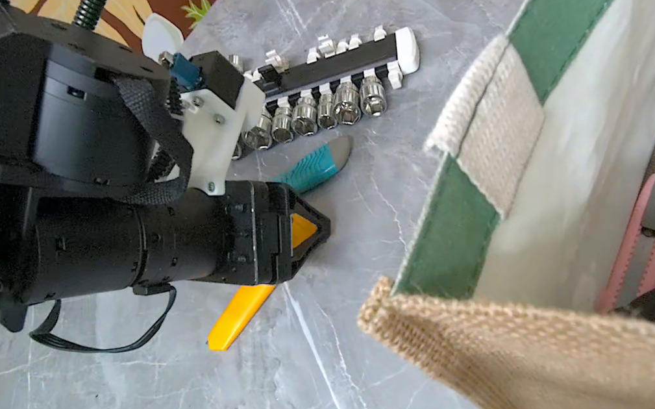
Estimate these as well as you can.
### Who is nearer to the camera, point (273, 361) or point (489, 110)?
Point (489, 110)

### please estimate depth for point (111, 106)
22.7 centimeters

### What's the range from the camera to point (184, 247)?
29.2 centimeters

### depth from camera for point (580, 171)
15.8 centimeters

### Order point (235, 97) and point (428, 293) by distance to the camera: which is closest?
Point (428, 293)

